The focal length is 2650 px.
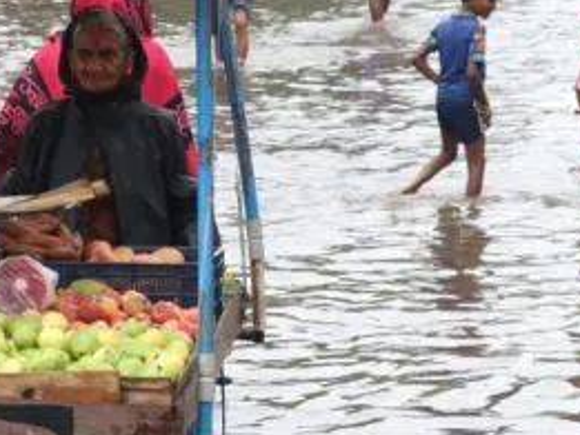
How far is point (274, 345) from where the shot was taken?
32.4ft

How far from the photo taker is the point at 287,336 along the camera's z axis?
10023 millimetres

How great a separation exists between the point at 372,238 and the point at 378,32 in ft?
31.9

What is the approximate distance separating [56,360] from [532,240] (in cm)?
713

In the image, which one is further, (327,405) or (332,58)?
(332,58)

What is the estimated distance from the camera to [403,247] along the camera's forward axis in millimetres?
12020

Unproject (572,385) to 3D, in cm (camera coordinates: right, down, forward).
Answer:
(97, 58, 922)

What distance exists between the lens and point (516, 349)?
9.82 metres

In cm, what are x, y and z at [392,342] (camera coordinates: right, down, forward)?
(38, 47, 994)

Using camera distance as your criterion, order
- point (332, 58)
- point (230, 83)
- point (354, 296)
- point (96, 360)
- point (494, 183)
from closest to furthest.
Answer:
point (96, 360) → point (230, 83) → point (354, 296) → point (494, 183) → point (332, 58)

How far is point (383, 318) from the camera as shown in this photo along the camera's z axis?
409 inches

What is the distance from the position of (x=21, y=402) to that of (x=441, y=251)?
272 inches

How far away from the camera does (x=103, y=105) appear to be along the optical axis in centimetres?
633

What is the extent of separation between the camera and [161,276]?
5988 mm

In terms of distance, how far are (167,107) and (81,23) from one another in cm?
63

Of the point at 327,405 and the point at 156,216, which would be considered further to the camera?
the point at 327,405

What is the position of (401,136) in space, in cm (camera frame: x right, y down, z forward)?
(65, -47, 1556)

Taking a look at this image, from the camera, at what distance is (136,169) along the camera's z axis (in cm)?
634

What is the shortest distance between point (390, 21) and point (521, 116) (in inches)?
249

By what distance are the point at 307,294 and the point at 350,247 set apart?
3.78ft

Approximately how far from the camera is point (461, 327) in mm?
10241

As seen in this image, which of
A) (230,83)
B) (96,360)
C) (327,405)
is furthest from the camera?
(327,405)
